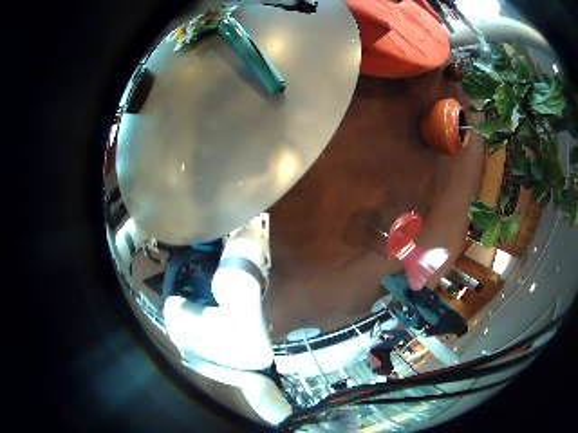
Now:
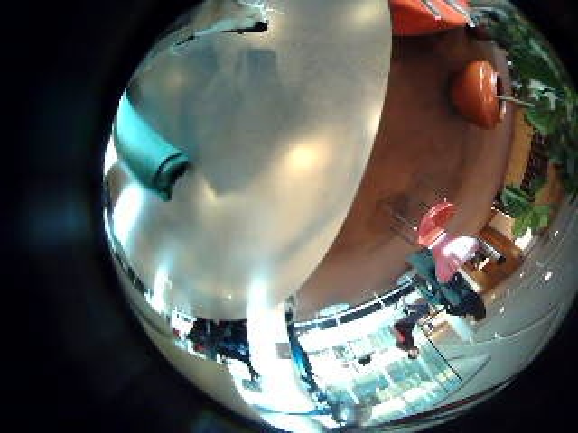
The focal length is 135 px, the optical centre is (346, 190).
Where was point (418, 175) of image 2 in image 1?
[390, 195]
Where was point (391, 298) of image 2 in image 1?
[366, 325]
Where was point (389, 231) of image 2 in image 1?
[361, 246]
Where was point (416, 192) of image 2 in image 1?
[388, 211]
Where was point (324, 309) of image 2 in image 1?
[292, 333]
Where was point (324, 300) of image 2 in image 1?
[292, 319]
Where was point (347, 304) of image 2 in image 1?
[318, 329]
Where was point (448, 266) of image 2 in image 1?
[420, 273]
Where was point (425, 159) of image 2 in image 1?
[396, 182]
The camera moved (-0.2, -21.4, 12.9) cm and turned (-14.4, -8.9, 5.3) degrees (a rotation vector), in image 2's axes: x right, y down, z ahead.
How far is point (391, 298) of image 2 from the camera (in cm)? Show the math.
In image 1: (366, 325)
Lens distortion: too large to triangulate
Estimated depth ≈ 250.2 cm
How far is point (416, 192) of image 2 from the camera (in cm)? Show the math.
In image 1: (388, 211)
Lens distortion: small
Corrected for the turn = (388, 211) rotated by (14.4, 8.9, -5.3) degrees = (413, 172)
Shift in y = 172 - 192 = -20 px
Pixels from centre = 172 - 190 = -18 px
Depth = (focal length × move down - pixels from centre × move ahead) / shift = (135 × (-21.4) - (-18) × 12.9) / (-20) = (-2889 - (-232.2)) / (-20) = -2656.8 / (-20) = 132.8 cm
